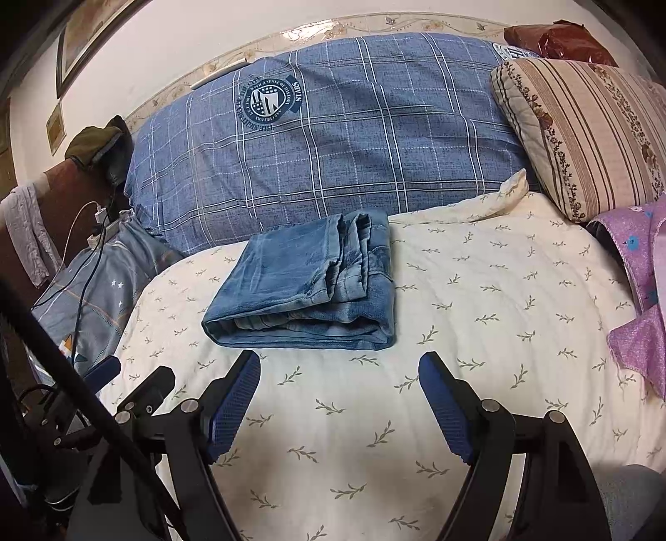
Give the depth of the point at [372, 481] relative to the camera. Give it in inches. 5.9 in
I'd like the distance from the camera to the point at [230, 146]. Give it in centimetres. 47.9 cm
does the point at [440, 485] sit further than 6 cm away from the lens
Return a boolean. true
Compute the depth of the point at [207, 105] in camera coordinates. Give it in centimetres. 45.7 cm
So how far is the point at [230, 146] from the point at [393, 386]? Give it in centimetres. 56.0 cm
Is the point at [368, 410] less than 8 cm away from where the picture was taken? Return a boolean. false
